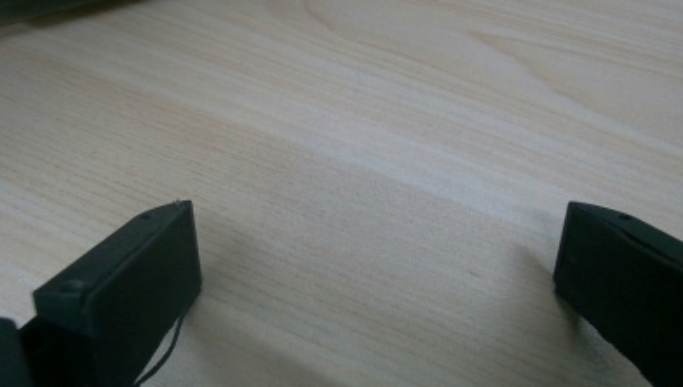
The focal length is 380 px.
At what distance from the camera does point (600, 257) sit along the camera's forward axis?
73 millimetres

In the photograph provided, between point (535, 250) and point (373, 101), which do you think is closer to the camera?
point (535, 250)

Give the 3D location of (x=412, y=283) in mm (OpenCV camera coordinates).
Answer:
(18, 23, 99)

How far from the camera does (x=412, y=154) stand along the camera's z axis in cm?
11.7

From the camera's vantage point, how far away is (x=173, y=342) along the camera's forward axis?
9.2 cm

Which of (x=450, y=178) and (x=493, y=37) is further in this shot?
(x=493, y=37)

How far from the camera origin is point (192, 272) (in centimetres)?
7.9

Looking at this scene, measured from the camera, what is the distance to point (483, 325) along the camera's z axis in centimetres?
9.4

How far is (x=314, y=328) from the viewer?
0.094m

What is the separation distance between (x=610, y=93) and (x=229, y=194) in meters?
0.131

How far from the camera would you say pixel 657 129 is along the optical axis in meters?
0.121

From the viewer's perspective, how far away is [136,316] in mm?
62

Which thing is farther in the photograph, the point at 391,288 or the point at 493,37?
the point at 493,37

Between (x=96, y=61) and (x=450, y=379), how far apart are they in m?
0.152

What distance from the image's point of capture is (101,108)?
0.409ft

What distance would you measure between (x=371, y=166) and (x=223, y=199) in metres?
0.045

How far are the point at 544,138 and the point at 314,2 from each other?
0.099 m

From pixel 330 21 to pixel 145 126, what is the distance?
0.251 ft

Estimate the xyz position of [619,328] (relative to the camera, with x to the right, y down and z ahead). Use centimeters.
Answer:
(5.2, 2.5, 7.0)

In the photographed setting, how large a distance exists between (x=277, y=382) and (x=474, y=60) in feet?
0.396

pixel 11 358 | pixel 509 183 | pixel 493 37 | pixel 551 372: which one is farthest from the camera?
pixel 493 37

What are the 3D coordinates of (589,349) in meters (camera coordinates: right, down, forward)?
(0.061, 0.038, 0.092)

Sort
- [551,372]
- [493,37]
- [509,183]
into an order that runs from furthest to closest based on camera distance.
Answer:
1. [493,37]
2. [509,183]
3. [551,372]
